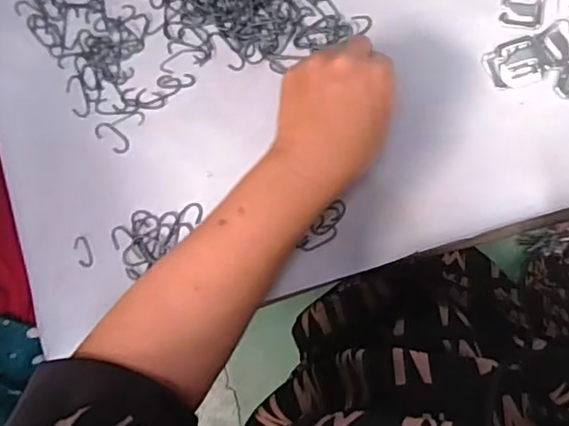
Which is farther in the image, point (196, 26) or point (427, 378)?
point (196, 26)

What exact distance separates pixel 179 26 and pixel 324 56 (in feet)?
0.582

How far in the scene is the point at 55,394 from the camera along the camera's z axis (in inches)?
12.82

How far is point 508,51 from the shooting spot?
402 mm

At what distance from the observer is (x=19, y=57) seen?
0.524 m

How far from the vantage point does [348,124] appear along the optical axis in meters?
0.344

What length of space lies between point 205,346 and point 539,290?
0.383 meters

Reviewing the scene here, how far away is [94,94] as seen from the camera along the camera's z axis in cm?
50.4

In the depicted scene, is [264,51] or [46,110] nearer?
[264,51]

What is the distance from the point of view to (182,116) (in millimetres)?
480

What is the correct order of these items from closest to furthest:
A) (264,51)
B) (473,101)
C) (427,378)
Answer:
(427,378) < (473,101) < (264,51)

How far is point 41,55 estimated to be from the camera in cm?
51.8

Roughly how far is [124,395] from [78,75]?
301 millimetres

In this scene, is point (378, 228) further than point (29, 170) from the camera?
No

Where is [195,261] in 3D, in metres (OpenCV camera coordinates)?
(-0.050, 0.029, 0.353)

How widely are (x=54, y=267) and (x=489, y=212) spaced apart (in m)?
0.354

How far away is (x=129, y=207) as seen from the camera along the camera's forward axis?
0.488 meters

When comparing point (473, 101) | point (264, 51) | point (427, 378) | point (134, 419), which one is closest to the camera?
point (134, 419)

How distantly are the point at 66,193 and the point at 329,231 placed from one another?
0.223 meters

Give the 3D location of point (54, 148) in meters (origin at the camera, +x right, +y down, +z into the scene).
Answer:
(-0.185, -0.054, 0.509)

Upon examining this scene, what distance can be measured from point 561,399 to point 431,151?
0.643 feet

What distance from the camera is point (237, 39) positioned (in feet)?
1.533

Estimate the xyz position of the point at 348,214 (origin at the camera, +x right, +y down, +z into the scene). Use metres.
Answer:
(0.052, 0.001, 0.433)
